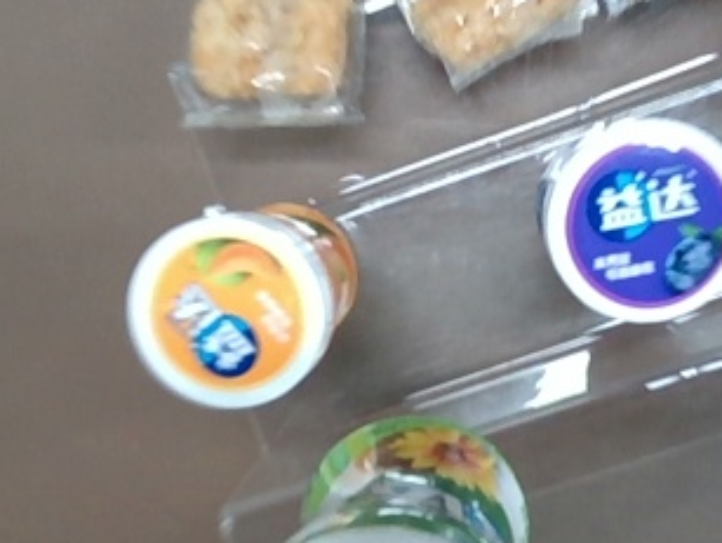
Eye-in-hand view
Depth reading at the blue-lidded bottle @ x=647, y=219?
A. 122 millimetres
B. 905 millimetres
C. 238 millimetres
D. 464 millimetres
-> C
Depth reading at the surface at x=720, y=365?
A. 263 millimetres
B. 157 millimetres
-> A
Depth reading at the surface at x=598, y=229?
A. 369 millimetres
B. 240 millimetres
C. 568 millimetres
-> B
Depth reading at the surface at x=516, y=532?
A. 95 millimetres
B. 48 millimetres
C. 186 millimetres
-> C
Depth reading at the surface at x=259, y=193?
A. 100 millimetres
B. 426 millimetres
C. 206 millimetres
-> B
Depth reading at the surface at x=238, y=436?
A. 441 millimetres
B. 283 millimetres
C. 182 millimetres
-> A
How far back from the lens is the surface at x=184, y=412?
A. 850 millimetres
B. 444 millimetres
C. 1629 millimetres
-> B
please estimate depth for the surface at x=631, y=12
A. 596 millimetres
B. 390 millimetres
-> B
